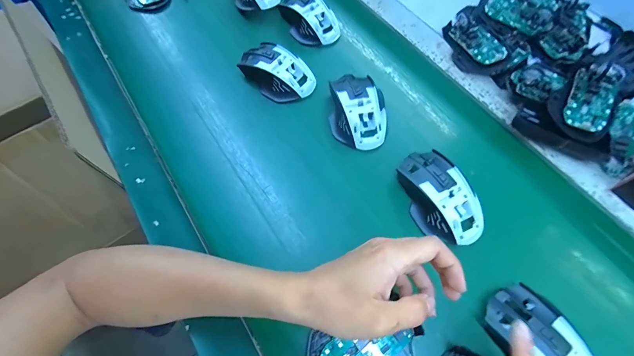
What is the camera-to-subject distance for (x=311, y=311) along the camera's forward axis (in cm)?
22.4

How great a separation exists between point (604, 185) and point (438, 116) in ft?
0.687

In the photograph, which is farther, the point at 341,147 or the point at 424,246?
the point at 341,147

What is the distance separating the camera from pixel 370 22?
505 millimetres

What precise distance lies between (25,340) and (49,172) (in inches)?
8.93

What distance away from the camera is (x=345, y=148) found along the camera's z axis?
1.299 ft

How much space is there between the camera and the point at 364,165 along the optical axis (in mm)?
387

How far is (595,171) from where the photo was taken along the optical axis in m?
0.378

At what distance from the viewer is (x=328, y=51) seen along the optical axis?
473 mm

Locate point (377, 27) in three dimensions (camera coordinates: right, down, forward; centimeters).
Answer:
(9.9, -24.7, 50.1)

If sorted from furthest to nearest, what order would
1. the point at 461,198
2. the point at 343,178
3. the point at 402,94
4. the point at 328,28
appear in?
the point at 328,28, the point at 402,94, the point at 343,178, the point at 461,198

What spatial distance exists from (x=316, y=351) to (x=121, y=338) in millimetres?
926

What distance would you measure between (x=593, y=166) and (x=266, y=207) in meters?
0.408

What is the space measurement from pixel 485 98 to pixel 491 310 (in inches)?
11.14

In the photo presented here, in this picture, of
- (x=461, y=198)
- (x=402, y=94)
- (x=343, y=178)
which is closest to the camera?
(x=461, y=198)

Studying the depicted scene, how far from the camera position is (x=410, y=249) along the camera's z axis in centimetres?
23.3

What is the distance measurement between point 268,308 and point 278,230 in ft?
0.390

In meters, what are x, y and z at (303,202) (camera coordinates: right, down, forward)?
(-0.017, 0.030, 0.368)

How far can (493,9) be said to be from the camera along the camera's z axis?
486mm

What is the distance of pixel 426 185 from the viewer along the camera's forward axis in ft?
1.105

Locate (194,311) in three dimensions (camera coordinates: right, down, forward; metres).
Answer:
(-0.109, 0.119, 0.272)

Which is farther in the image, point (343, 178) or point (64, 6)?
point (64, 6)

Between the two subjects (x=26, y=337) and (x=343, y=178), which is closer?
(x=26, y=337)
